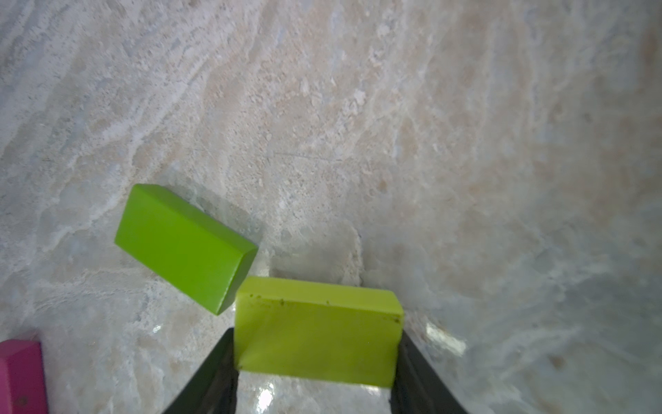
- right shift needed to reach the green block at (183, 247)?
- No
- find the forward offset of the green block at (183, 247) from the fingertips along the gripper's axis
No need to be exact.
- 2 centimetres
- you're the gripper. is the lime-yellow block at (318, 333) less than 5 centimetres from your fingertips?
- Yes
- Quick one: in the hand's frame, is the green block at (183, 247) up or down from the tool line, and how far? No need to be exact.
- 3 centimetres up
